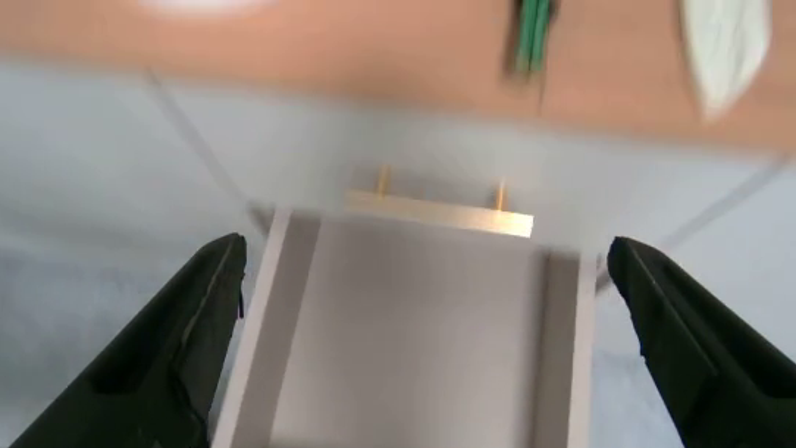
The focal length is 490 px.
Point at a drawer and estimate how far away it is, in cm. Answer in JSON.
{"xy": [404, 412], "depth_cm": 62.2}
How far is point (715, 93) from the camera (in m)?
0.280
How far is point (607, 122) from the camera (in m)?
0.281
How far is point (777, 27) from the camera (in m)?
0.304
